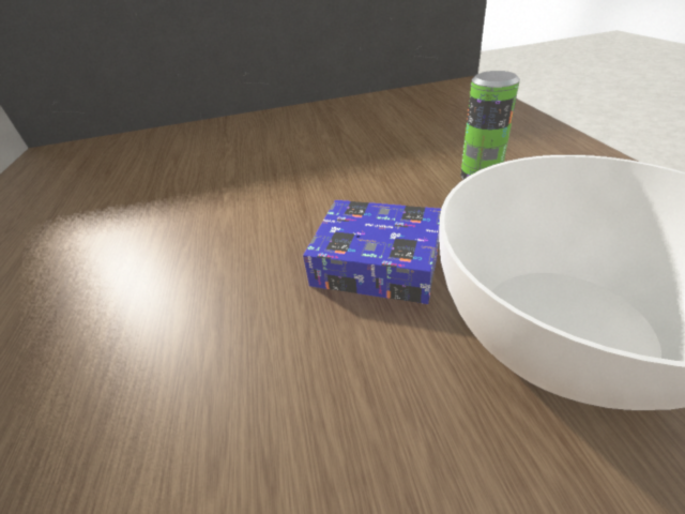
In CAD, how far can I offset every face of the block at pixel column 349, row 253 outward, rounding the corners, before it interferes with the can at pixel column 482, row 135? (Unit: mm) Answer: 128
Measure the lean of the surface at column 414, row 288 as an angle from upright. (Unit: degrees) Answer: 0
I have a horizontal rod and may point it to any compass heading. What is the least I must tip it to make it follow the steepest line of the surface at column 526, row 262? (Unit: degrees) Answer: 50
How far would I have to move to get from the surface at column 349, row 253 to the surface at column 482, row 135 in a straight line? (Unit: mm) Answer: 244
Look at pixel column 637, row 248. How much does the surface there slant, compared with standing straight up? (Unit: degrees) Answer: 28
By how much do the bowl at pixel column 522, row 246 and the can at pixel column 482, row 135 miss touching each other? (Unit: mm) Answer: 129
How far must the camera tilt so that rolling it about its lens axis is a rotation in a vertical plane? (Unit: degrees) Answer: 39
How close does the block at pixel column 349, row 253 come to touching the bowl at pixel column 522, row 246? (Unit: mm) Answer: 17
